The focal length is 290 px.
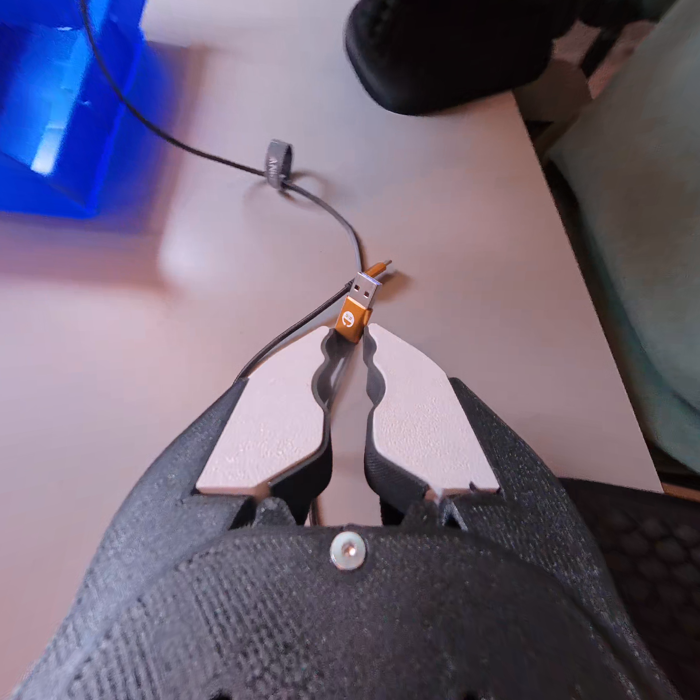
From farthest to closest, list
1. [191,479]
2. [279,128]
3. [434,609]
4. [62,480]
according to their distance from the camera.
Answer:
1. [279,128]
2. [62,480]
3. [191,479]
4. [434,609]

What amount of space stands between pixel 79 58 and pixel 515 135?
1.089ft

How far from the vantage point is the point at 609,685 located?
0.123 ft

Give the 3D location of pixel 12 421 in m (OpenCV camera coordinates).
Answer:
(-0.226, 0.048, 0.197)

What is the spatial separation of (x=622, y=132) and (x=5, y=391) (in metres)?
0.48

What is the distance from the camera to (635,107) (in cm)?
21.1

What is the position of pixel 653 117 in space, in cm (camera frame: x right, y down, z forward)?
(20.9, -16.0, 20.2)

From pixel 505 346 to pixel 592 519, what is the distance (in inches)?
4.61

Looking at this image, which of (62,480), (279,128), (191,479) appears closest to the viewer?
(191,479)

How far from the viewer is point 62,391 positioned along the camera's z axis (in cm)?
20.2

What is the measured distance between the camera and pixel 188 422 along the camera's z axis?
0.20 meters

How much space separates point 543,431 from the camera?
0.679 ft

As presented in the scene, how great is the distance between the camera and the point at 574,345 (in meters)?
0.22

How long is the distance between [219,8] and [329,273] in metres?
0.29

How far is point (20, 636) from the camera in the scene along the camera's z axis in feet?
0.56

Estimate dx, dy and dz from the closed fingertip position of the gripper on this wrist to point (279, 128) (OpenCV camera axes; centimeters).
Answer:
(-6.1, -18.1, 10.8)

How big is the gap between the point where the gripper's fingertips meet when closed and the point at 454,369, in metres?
0.11

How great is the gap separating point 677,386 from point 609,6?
0.35 metres

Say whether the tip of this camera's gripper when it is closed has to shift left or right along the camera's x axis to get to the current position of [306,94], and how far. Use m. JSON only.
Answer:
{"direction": "left", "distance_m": 0.039}

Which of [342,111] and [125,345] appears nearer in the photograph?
[125,345]

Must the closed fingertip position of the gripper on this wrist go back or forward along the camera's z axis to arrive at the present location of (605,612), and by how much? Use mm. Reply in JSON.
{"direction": "back", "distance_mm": 98}

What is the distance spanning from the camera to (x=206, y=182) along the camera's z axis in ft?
0.79

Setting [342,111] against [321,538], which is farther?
[342,111]

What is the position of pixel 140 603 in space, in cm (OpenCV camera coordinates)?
(-3.1, 3.8, 4.4)

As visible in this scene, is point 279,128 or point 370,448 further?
point 279,128

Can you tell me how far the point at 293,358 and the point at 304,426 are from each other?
33 millimetres

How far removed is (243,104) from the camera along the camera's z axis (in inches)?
10.09
